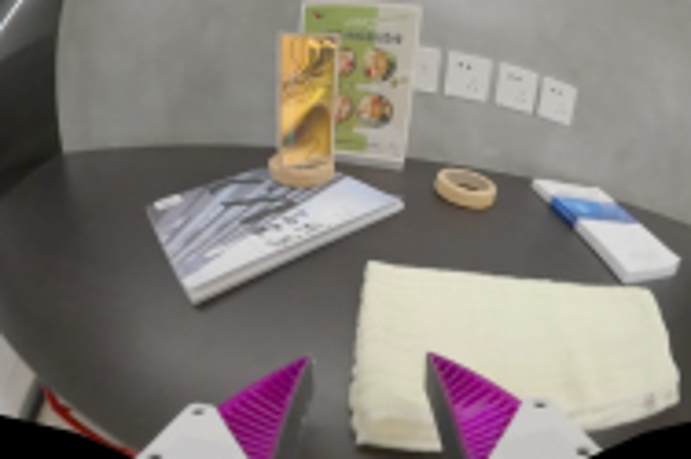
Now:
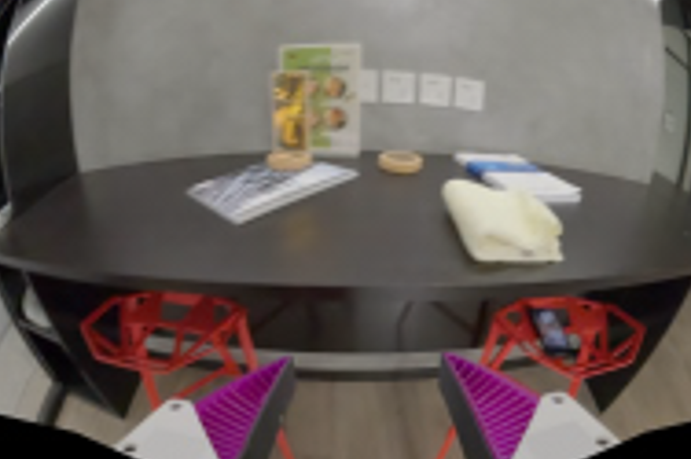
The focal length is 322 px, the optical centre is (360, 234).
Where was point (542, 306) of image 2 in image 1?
hidden
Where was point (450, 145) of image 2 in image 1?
[525, 165]
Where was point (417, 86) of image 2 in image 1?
[493, 79]
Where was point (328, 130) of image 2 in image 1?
[364, 125]
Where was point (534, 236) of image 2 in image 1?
[661, 373]
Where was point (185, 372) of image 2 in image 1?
hidden
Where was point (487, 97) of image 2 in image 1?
[577, 109]
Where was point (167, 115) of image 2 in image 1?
[154, 91]
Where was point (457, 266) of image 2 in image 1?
hidden
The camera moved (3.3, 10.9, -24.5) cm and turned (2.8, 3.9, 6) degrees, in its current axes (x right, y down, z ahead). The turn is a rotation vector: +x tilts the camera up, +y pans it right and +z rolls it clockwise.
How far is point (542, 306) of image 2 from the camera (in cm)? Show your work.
Same point in image 1: hidden, so can't triangulate
Depth: about 72.3 cm
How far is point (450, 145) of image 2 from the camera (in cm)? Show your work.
Same point in image 1: (525, 165)
Lens distortion: too large to triangulate
Depth: about 89.1 cm
